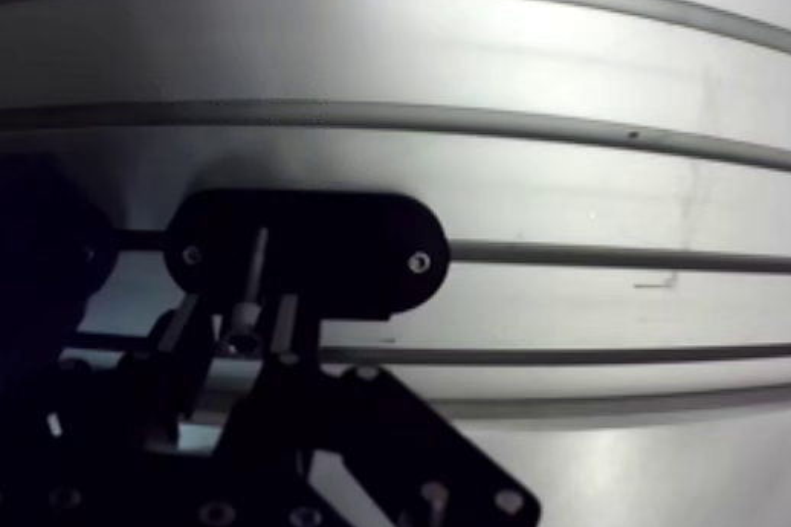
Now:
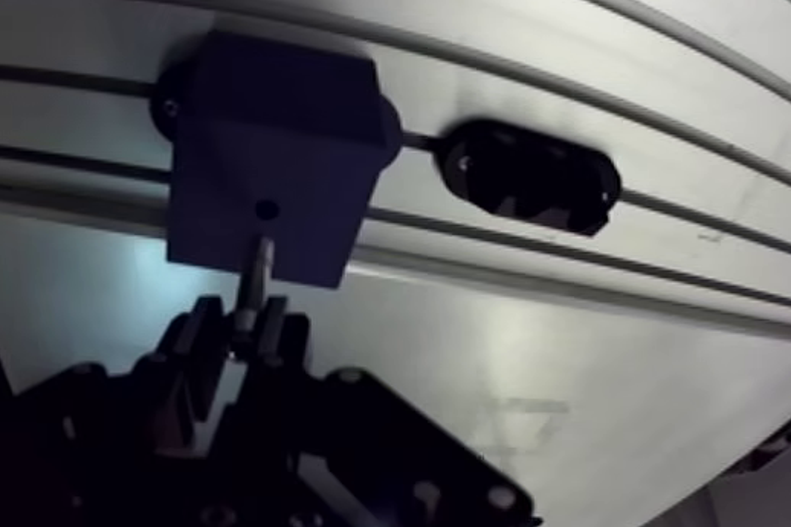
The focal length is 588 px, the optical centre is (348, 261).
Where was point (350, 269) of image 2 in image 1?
hidden
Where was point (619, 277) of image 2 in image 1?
[535, 377]
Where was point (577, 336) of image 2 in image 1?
hidden
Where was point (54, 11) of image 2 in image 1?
out of view
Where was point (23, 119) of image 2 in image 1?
out of view
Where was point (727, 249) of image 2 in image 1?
[689, 295]
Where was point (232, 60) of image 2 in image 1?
out of view
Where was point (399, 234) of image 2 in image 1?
hidden
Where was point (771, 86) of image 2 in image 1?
[649, 16]
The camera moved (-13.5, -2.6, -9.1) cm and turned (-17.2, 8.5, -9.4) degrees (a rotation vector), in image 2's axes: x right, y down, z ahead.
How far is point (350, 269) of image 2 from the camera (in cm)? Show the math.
Same point in image 1: hidden, so can't triangulate
Depth: about 33.0 cm
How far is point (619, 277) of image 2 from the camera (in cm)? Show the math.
Same point in image 1: (535, 377)
Lens distortion: too large to triangulate
Depth: about 35.5 cm
